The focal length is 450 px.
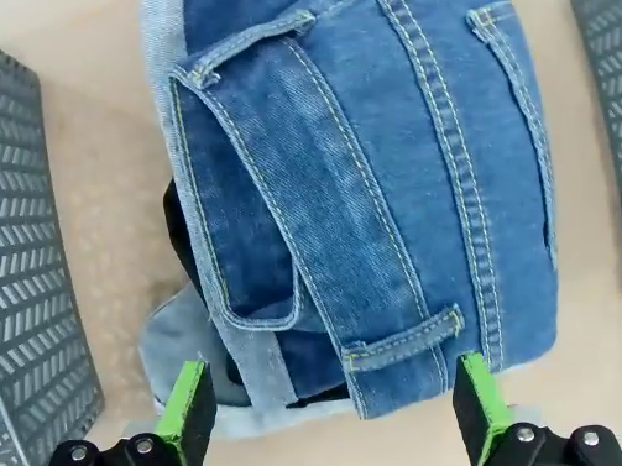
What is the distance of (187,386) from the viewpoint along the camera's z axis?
0.388 feet

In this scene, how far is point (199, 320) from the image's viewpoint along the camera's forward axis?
0.886 feet

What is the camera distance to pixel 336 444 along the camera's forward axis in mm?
317

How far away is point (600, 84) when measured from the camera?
0.975 feet

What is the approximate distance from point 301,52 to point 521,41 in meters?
0.107

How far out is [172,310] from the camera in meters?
0.269

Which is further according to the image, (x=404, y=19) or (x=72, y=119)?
(x=72, y=119)

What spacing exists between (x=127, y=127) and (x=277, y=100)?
17.5 centimetres

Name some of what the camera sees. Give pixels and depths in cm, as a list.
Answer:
- dark jeans [361,173]: 17.7 cm
- pale shorts [176,340]: 26.4 cm
- table [77,111]: 29.2 cm

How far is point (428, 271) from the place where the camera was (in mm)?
188

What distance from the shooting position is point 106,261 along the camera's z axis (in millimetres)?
301

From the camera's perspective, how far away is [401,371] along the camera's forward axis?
7.52 inches

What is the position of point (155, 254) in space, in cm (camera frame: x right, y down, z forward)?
(-10.9, 1.5, 30.1)

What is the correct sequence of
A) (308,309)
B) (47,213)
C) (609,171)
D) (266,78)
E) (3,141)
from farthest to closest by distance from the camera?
(609,171) > (47,213) > (3,141) > (308,309) > (266,78)

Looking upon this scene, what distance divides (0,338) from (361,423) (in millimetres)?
253

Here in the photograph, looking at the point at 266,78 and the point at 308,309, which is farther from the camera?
the point at 308,309

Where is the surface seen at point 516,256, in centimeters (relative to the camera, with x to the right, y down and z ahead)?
(9.6, 1.1, 19.4)

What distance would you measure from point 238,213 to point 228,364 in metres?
0.124
